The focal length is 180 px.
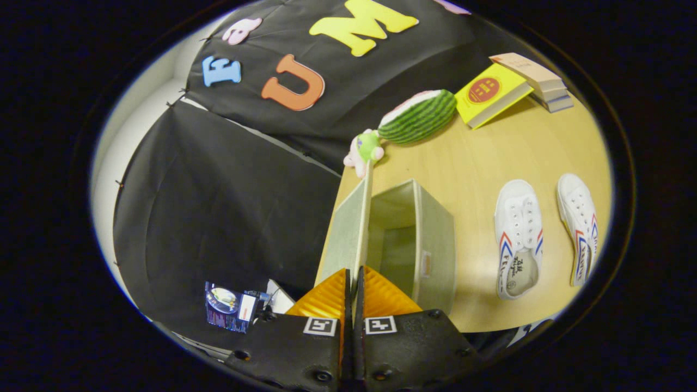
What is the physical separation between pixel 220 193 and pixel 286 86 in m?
0.689

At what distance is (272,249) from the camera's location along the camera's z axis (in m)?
0.900

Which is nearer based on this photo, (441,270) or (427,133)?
(441,270)

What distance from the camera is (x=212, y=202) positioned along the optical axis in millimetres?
695

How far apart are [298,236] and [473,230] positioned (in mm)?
929

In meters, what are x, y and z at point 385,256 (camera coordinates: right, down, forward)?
(0.080, 0.167, 0.410)

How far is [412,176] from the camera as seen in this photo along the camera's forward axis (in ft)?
1.646

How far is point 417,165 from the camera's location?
510 mm

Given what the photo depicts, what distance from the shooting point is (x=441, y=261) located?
23.9 centimetres

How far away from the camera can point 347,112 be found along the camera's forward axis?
707mm

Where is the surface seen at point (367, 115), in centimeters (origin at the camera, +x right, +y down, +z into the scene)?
(6.2, -42.6, 71.0)

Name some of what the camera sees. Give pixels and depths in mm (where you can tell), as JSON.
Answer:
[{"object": "blue packet", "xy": [228, 307]}, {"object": "watermelon-shaped plush", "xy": [419, 115], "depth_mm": 423}, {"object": "wooden table", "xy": [501, 152]}, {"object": "yellow book", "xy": [490, 93]}, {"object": "pale green fabric storage box", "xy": [430, 239], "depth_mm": 237}]

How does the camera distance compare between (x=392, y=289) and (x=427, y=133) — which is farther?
(x=427, y=133)

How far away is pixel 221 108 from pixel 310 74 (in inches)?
23.89

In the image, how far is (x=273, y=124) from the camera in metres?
0.804

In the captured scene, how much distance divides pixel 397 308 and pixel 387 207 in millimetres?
282

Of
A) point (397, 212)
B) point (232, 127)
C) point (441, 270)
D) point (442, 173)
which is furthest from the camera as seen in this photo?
point (232, 127)

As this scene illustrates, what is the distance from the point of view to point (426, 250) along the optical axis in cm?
21.9
